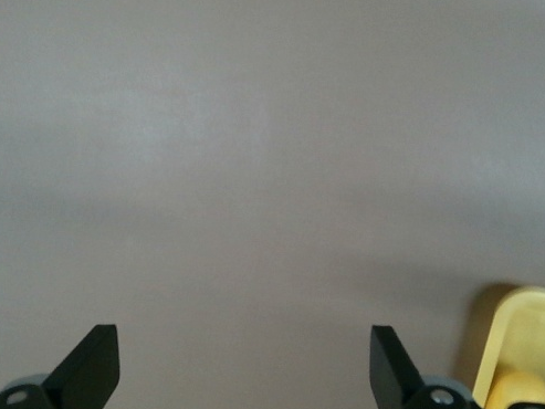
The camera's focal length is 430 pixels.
Roughly how far is point (165, 224) from point (83, 143) in the actual scene in m? Digits only.
0.133
the depth at point (325, 362) in m? Digits only.
0.478
Estimate depth: point (526, 303). Measure in m. Digits only.
0.440
Tell me the distance from the viewpoint to point (199, 295). Measure in m. Digits only.
0.487
